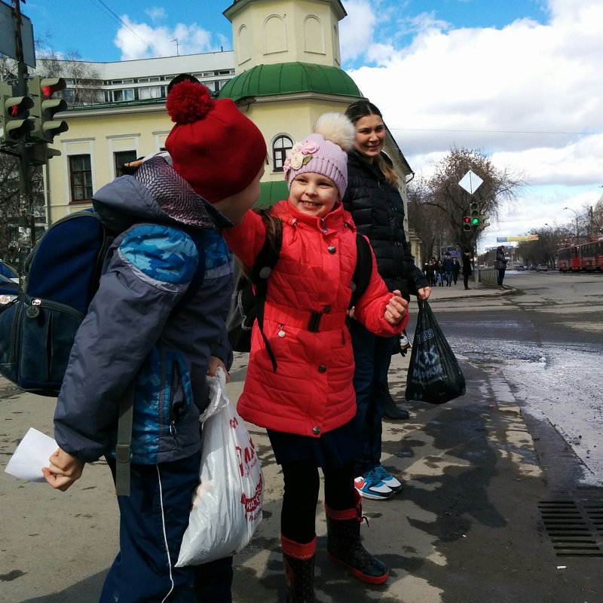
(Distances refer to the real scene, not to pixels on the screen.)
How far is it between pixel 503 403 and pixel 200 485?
4.24m

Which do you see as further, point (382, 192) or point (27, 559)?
point (382, 192)

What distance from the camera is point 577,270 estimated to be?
212ft

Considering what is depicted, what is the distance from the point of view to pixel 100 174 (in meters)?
30.9

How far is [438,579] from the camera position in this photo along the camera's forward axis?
8.21ft

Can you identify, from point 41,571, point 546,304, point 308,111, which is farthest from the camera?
point 308,111

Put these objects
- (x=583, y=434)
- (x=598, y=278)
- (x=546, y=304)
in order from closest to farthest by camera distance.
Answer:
(x=583, y=434)
(x=546, y=304)
(x=598, y=278)

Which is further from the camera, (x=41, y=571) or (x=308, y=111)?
(x=308, y=111)

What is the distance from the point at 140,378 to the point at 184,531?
43 cm

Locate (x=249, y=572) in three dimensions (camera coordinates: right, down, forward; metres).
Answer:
(-0.21, 1.11, 2.58)

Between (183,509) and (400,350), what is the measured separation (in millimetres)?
2520

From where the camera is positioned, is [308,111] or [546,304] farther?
[308,111]

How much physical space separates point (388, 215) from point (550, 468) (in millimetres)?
1811

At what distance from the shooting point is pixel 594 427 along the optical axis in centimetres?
457

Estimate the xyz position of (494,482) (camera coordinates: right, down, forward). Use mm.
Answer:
(1084, 1016, 3518)

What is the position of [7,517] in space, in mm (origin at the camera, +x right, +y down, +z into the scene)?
(-1475, 1082, 3145)

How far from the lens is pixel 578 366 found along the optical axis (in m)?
7.14

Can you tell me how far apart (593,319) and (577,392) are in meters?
6.73

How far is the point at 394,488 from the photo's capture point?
3.35m

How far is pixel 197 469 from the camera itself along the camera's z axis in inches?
66.1

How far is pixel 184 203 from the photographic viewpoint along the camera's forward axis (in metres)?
1.57

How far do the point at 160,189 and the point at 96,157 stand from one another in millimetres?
31775

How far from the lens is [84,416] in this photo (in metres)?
1.50
